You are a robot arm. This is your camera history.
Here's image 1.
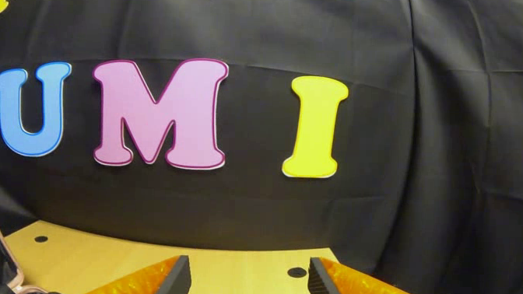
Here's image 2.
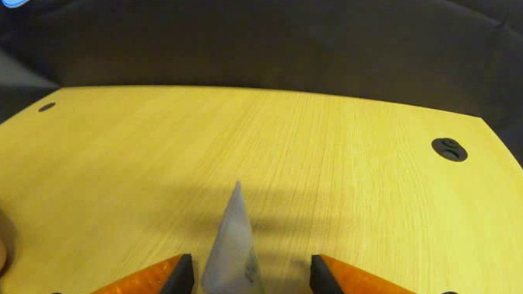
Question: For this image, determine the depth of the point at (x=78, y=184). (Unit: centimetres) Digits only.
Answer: 24.2

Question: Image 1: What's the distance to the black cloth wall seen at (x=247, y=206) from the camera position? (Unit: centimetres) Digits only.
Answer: 67.3

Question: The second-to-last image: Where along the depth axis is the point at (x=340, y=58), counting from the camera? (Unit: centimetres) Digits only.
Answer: 64.6

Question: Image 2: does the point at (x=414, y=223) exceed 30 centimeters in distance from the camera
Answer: No.

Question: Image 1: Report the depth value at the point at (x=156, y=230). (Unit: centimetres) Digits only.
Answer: 66.8

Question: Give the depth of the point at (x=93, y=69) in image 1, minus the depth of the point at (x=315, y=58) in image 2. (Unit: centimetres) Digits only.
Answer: 15.7

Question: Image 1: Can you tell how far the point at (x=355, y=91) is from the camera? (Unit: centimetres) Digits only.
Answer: 66.7

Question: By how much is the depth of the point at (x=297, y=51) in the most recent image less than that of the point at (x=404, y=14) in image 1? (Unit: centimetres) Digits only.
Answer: 31.6

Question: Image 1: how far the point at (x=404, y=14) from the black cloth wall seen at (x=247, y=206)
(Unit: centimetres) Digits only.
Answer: 94.1

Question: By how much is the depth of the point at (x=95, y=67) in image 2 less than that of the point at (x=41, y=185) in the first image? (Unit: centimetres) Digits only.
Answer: 8.9

